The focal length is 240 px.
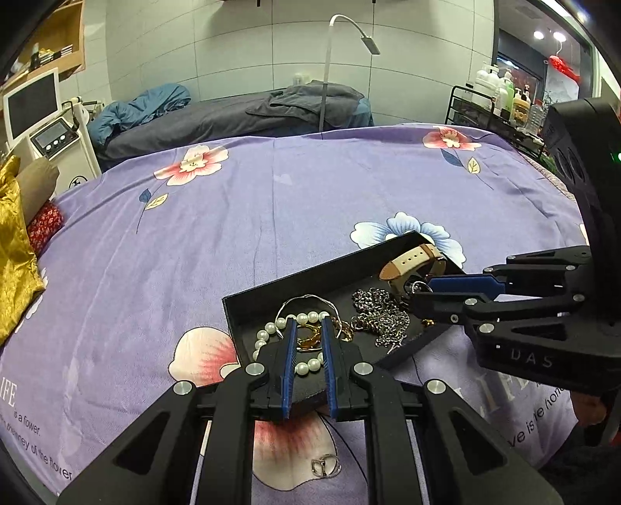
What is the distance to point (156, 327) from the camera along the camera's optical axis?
190mm

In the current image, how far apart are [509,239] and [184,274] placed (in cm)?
43.7

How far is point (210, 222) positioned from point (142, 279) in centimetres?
12.2

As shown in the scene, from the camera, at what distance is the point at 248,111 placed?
72.0cm

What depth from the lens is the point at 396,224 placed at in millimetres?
299

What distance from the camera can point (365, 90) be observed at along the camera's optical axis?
1111 mm

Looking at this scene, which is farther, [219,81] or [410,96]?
[219,81]

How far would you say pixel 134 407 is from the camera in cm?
13.1

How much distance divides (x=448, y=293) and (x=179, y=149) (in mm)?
614

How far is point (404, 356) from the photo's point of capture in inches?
6.28

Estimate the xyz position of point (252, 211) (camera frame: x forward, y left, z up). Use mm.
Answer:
(320, 81, 70)

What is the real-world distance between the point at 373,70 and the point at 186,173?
1.26 meters

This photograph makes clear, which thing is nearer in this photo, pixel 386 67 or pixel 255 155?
pixel 255 155

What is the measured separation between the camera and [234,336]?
5.95 inches

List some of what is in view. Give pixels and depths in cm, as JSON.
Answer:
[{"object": "bedsheet", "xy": [271, 214], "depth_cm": 31.7}]

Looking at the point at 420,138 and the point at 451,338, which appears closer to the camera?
the point at 451,338

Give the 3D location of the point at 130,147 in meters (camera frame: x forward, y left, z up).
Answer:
(0.864, 0.930, 0.596)

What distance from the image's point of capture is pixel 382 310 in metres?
0.21
